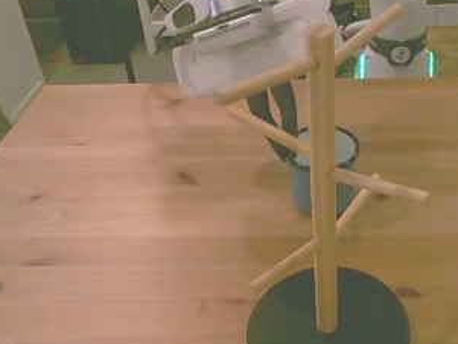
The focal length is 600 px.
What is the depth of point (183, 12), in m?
0.68
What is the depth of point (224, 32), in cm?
68.3
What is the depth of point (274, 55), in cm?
67.1
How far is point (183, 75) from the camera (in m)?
0.70
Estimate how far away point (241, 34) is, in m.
0.68
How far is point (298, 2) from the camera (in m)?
0.65
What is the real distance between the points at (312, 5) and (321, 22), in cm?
2.1
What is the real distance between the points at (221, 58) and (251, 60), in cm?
3.8
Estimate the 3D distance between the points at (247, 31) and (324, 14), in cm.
9.3
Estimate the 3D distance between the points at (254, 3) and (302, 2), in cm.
5.4
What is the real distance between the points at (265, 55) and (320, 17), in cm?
7.7
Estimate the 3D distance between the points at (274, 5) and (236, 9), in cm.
4.2
